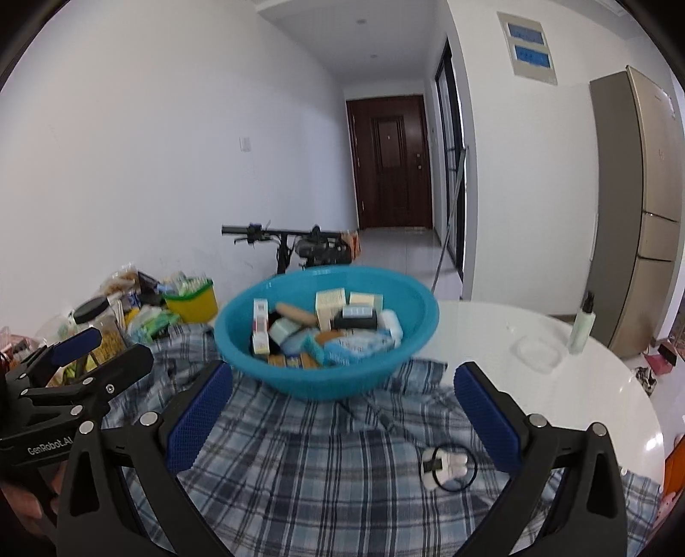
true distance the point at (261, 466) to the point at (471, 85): 173 centimetres
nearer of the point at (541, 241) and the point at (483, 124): The point at (483, 124)
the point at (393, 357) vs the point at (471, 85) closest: The point at (393, 357)
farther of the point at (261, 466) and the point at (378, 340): The point at (378, 340)
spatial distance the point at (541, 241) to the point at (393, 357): 160 centimetres
